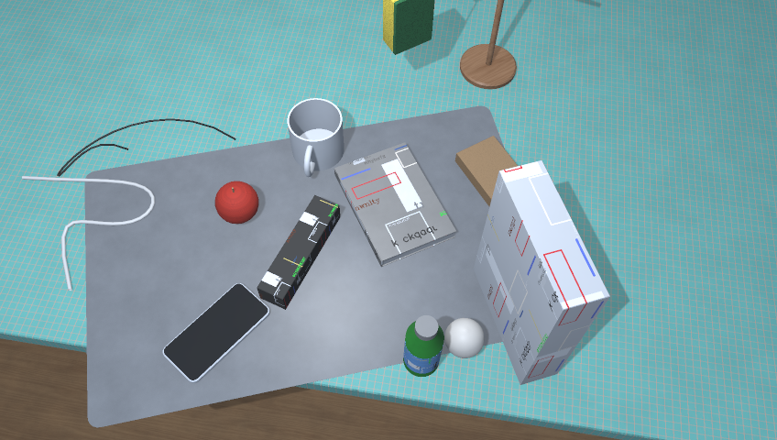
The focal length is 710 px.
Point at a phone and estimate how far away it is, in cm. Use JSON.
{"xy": [215, 333], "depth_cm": 103.0}
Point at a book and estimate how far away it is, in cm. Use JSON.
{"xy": [394, 203], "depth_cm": 113.2}
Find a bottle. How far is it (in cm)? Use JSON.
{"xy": [423, 346], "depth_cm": 92.6}
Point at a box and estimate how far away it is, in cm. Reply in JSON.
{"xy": [484, 165], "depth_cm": 116.6}
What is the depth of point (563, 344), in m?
0.890
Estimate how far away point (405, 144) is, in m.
1.191
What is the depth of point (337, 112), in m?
1.153
